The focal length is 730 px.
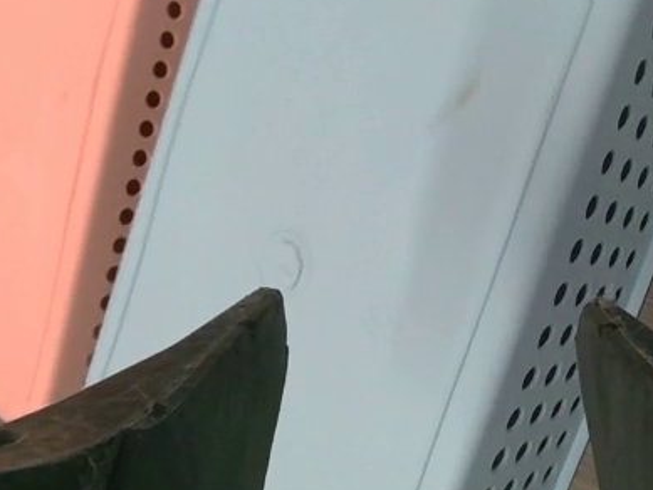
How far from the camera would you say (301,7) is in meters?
0.271

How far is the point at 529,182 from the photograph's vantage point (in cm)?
20.8

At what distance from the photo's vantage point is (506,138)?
0.696ft

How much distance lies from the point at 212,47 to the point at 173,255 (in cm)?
8.6

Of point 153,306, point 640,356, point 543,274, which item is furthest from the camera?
point 153,306

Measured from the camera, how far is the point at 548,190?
8.04 inches

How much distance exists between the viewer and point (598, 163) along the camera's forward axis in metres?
0.209

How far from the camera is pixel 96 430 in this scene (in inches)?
3.33

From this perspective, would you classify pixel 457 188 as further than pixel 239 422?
Yes

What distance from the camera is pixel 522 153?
0.208m

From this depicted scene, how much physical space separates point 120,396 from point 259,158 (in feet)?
0.630

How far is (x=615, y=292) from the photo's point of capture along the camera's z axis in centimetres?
25.1

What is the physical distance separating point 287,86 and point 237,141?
0.104 feet

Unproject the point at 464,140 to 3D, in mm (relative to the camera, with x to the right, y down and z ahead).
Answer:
(43, -33, 221)

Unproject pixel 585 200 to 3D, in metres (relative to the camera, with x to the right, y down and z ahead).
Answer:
(0.079, -0.014, 0.212)

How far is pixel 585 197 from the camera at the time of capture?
0.211m

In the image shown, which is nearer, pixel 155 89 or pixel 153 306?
pixel 153 306

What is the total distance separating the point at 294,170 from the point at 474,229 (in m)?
0.079

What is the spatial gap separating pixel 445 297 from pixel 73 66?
0.795 ft

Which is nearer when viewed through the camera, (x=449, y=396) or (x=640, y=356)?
(x=640, y=356)

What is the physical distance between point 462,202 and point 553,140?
0.034m

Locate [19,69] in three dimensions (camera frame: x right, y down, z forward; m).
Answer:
(-0.159, -0.093, 0.408)

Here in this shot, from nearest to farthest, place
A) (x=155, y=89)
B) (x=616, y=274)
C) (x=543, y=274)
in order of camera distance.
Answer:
(x=543, y=274), (x=616, y=274), (x=155, y=89)
